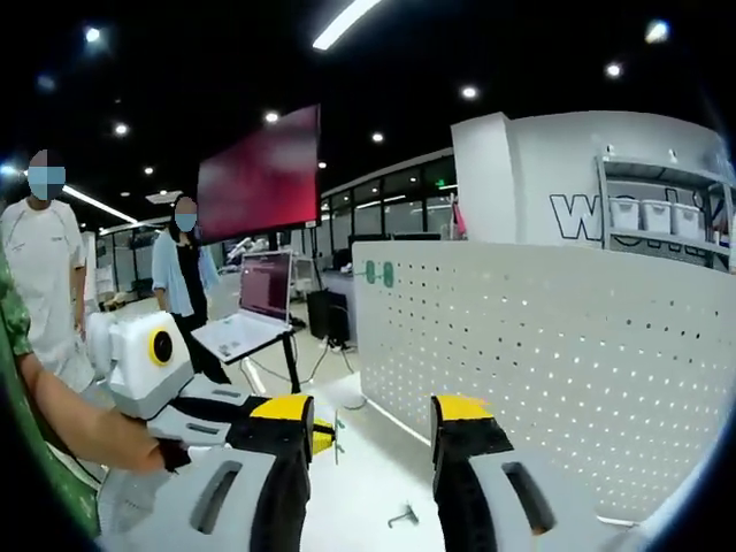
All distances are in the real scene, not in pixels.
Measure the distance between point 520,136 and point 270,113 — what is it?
3.120m

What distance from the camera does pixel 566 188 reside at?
1.753 meters

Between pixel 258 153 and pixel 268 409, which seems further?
pixel 258 153

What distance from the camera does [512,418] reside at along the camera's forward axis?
24.5cm

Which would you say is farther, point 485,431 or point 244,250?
point 244,250

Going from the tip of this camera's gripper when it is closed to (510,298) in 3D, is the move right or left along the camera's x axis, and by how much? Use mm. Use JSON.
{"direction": "right", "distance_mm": 146}

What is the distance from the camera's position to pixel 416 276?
360 mm

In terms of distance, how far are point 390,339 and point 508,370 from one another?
22.6 cm

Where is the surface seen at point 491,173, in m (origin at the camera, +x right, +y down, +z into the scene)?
(1.282, -1.189, 2.180)

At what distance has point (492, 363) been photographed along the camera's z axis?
27.0 cm

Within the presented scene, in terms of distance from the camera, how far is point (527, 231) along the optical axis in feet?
7.329

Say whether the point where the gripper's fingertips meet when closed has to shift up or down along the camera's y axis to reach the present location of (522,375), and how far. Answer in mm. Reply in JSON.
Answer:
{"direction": "down", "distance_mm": 54}

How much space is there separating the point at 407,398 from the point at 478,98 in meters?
3.273

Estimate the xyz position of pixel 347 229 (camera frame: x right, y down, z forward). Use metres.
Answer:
(-0.535, -1.212, 5.292)

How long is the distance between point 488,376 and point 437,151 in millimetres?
3976

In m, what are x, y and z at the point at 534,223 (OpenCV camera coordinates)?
(1.757, -0.653, 2.148)

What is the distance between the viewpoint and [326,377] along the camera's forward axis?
78.46 inches

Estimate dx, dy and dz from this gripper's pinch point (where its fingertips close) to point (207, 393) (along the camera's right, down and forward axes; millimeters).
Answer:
(-140, 31, 16)

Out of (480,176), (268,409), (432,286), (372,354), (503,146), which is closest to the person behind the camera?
(268,409)

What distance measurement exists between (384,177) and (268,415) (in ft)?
16.284

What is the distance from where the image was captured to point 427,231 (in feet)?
13.052

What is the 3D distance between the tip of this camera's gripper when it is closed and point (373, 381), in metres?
0.407

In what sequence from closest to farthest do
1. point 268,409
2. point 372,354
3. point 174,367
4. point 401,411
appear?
point 268,409, point 174,367, point 401,411, point 372,354

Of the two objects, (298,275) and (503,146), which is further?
(298,275)

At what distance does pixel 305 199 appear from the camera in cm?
57.2

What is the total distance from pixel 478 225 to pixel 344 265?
1.655 m

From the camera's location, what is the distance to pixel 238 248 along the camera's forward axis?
162.97 inches
